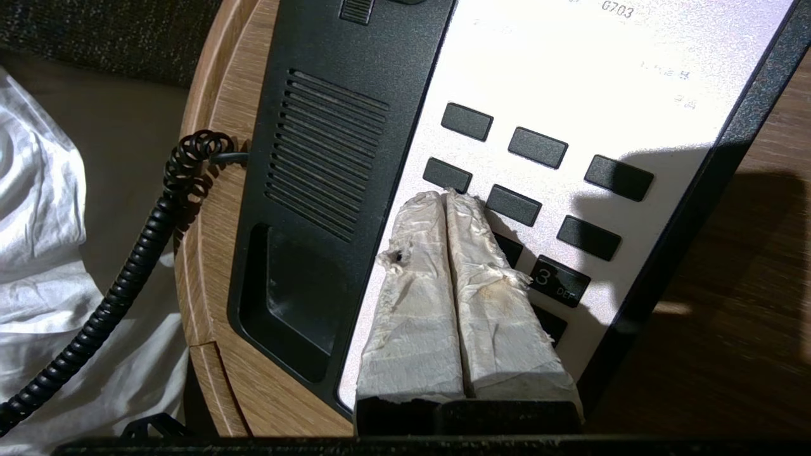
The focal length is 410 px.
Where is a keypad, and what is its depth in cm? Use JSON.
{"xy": [538, 149], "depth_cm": 11.0}
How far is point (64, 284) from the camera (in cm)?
43.7
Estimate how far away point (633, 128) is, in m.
0.100
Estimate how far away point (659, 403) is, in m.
0.136
